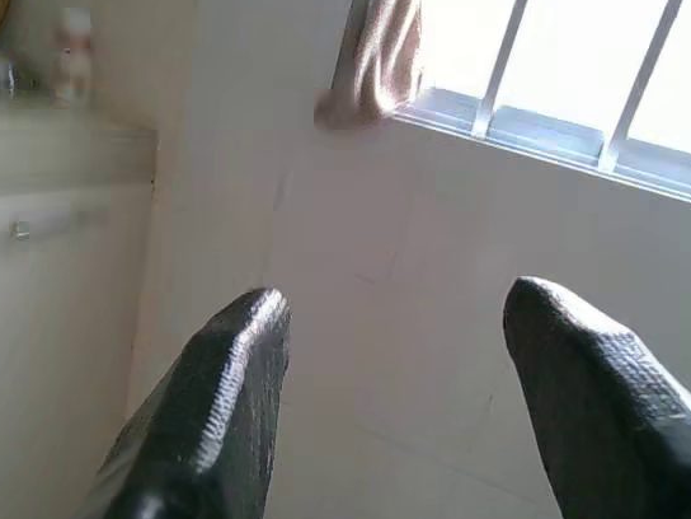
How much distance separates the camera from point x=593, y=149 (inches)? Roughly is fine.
Roughly 27 inches

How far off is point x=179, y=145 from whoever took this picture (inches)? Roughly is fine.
Roughly 33 inches

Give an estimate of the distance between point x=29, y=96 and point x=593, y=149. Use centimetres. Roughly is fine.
Roughly 87 centimetres

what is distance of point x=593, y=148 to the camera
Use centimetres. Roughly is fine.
Roughly 69 centimetres

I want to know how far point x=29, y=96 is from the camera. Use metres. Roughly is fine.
Roughly 0.85 metres

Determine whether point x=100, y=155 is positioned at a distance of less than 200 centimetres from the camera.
Yes

